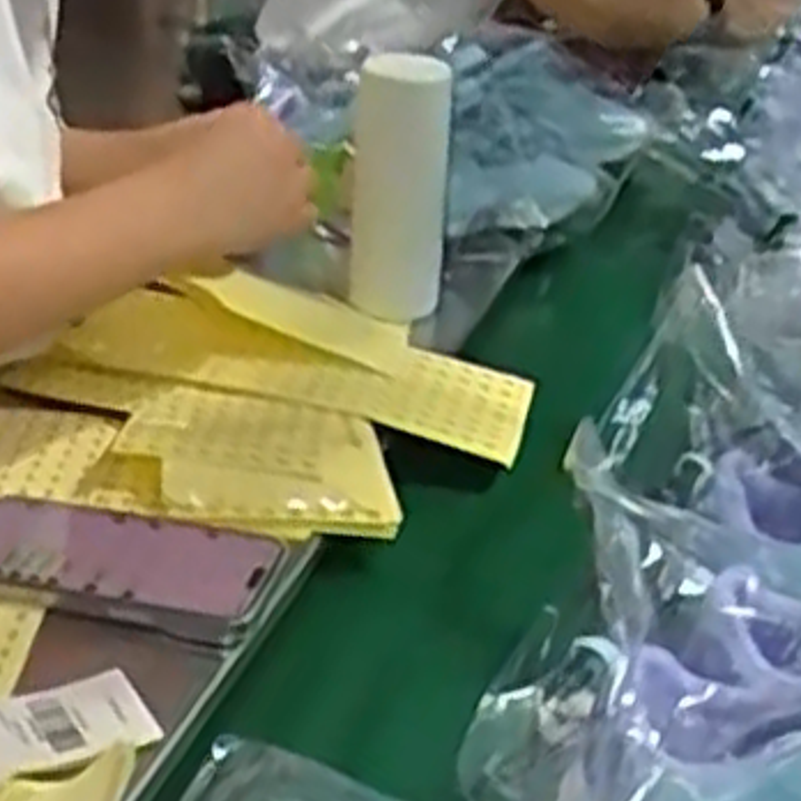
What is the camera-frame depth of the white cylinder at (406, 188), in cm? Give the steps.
Opposite edges: (402, 52), (390, 322)
Real size across the line of sight ≈ 19.2 cm
Size in the image = √((402 − 390)² + (322 − 52)²) = 270 px
Focal length ≈ 1490 px
Distance = focal length × real size ÷ size in the image = 1490 × 19.2 ÷ 270 = 106.0 cm
